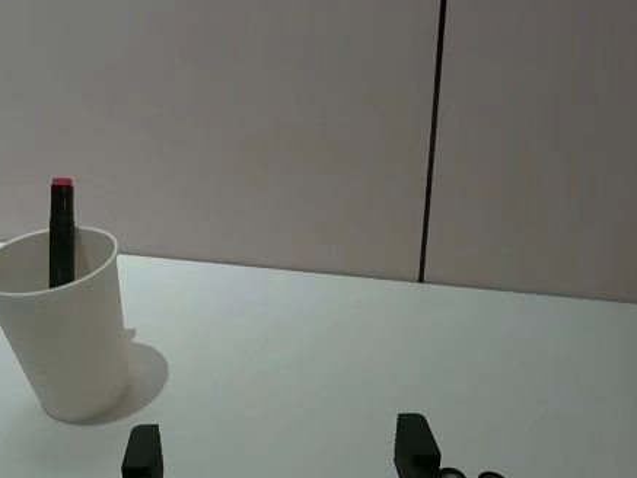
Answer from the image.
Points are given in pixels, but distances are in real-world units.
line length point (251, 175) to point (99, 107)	15 centimeters
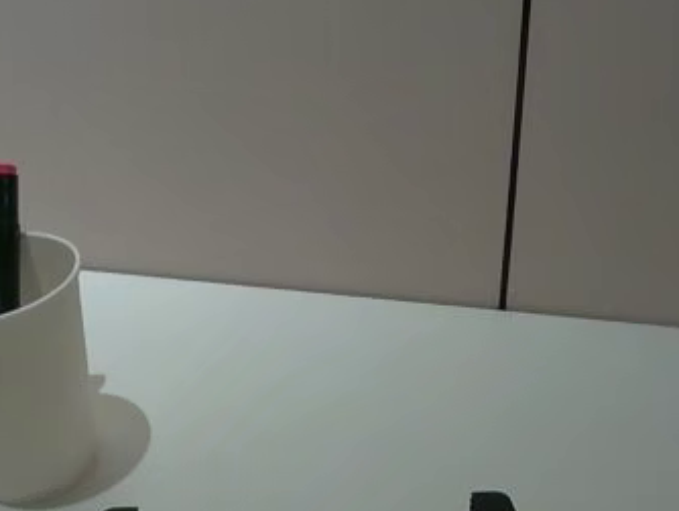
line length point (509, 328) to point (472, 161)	11 centimeters
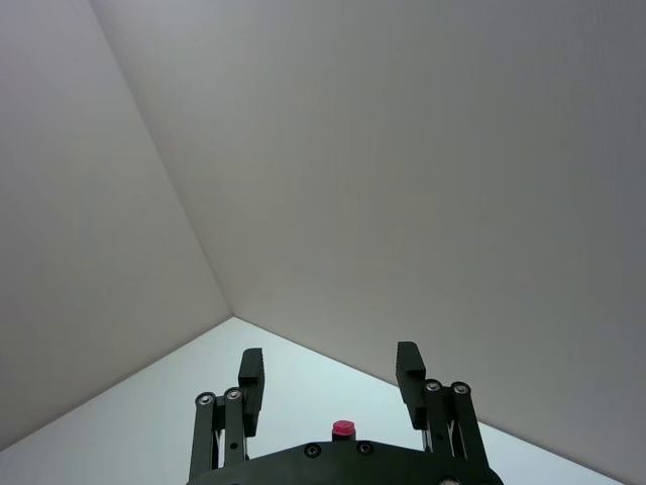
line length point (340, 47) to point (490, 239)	20 centimeters
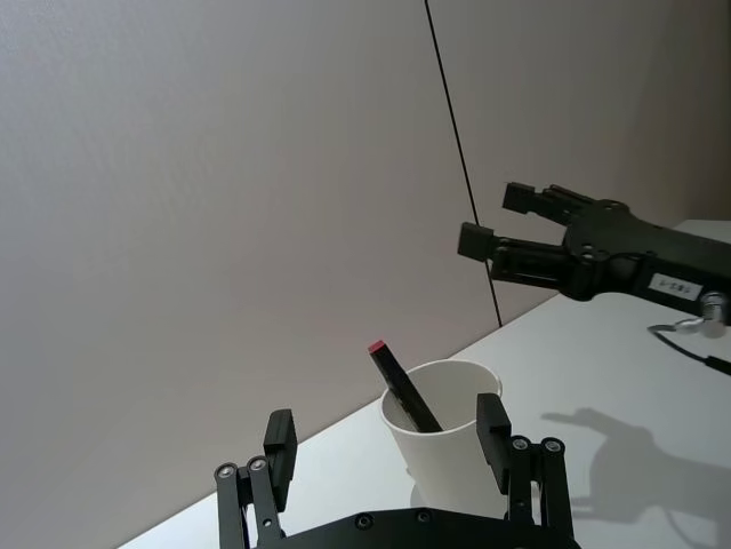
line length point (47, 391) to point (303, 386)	23 centimeters
